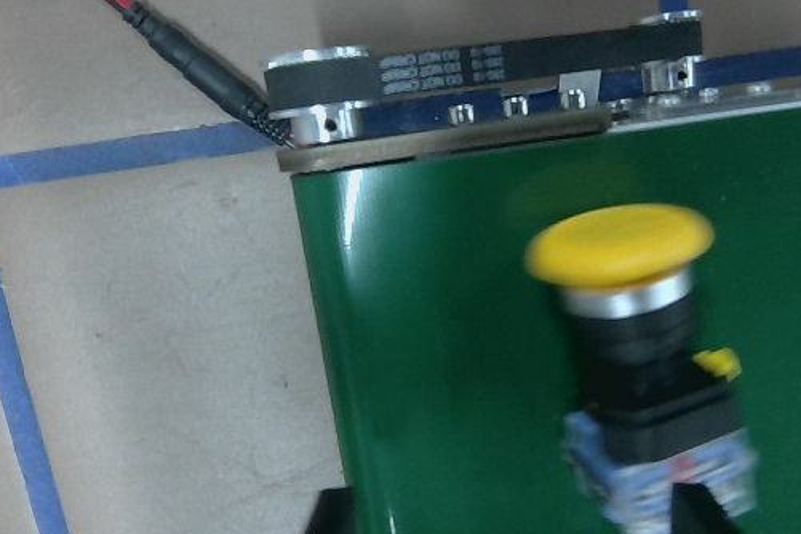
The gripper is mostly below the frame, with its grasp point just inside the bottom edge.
- Does the TCP fall short of the black connector at (232, 95) after 4cm along its heading? Write 1 for yes and 0 for no.
- 1
- Move the end effector until it points at the black connector at (232, 95) — how far in each direction, sideways and vertical? Roughly is fine.
- Left: 8cm, up: 10cm
